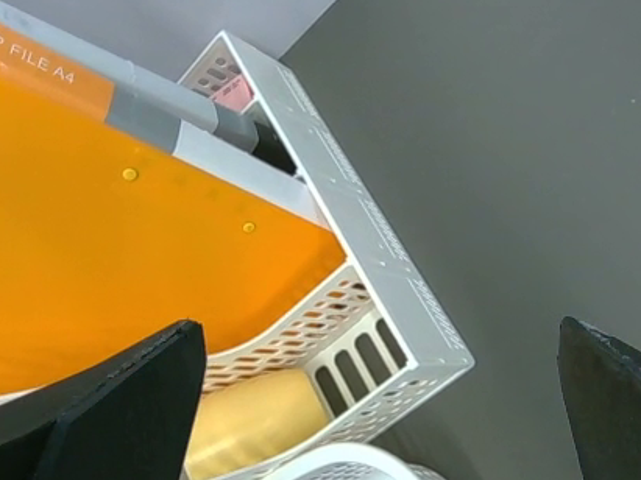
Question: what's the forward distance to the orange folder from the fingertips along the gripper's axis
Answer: 14.6 cm more.

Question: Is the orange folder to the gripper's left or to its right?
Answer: The orange folder? left.

